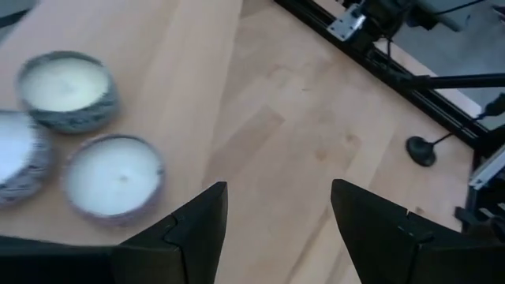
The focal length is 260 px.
Hey, is the speckled cup near (x=81, y=121) within 3 in of your fingertips right now? Answer: no
Say the depth of the patterned candle jar near (x=67, y=93). I need it in inches. Reply in plain English. Answer: I'd say 7.2 in.
Shift needed to aim at the patterned candle jar near (x=67, y=93), excluding any forward motion in inches? Reply in plain English. Answer: Adjust 5.8 in to the left and 1.1 in up.
